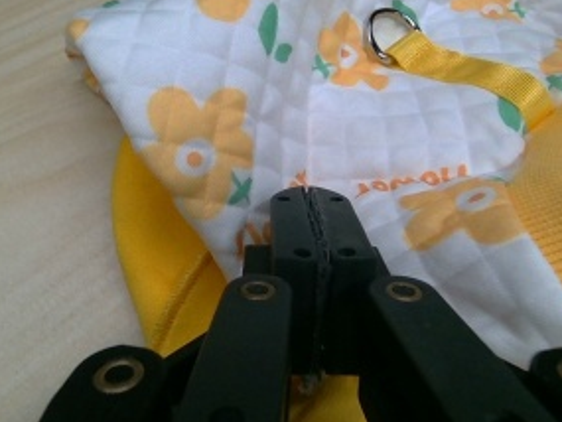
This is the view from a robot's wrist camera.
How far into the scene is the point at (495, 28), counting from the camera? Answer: Its depth is about 5.9 in.
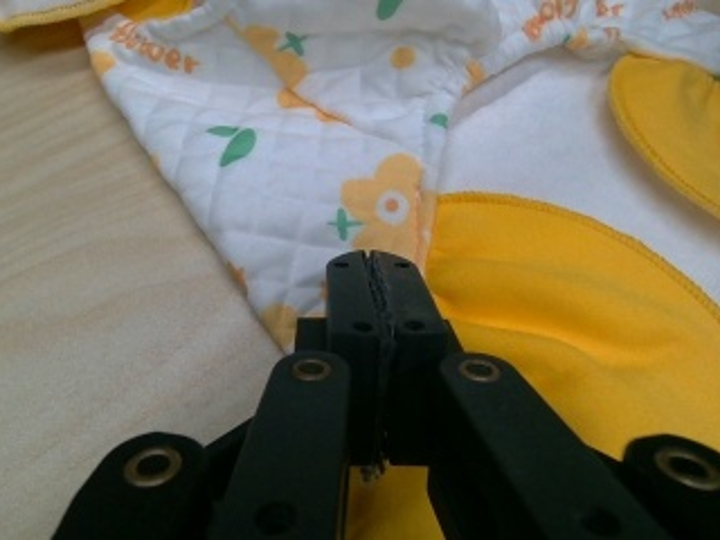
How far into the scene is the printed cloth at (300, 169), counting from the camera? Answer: Its depth is about 4.9 in.
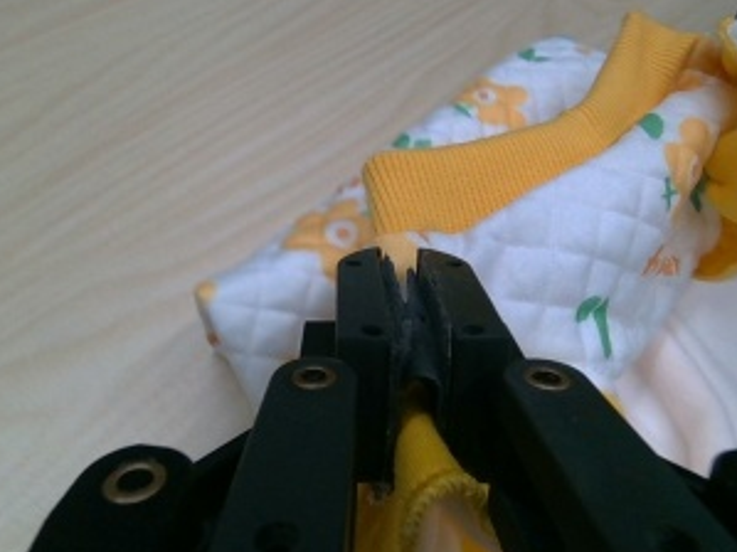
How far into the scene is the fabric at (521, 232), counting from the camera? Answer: Its depth is about 4.1 in.
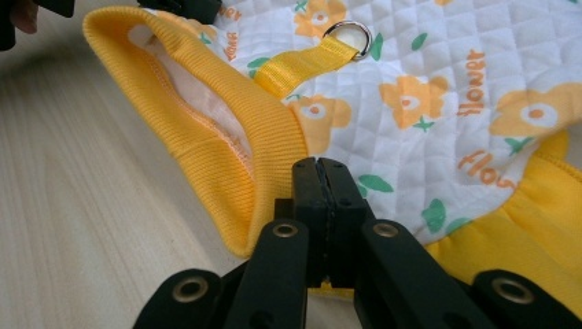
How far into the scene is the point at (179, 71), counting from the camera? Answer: Its depth is about 4.5 in.
